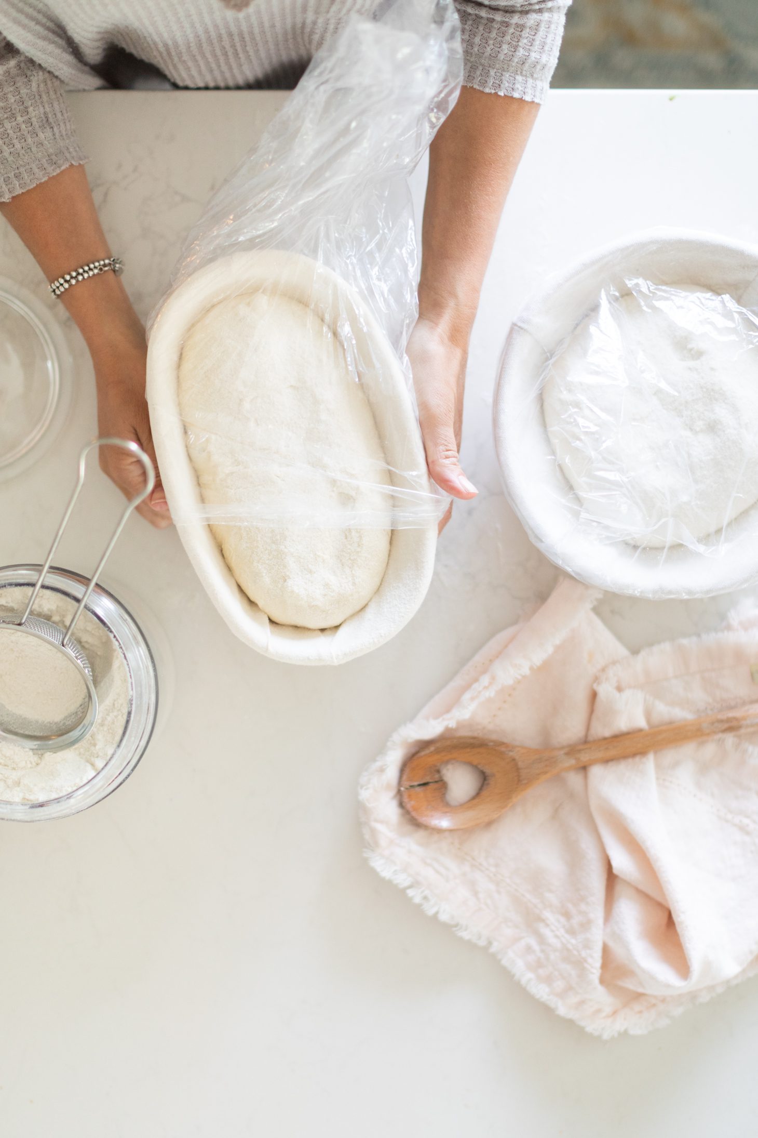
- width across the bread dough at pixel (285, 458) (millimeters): 119
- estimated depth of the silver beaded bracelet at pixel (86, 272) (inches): 29.3
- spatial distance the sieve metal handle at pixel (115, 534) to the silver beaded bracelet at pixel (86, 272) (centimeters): 21.9
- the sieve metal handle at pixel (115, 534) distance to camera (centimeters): 63.8
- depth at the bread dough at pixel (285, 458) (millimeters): 685
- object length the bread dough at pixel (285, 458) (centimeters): 22.2
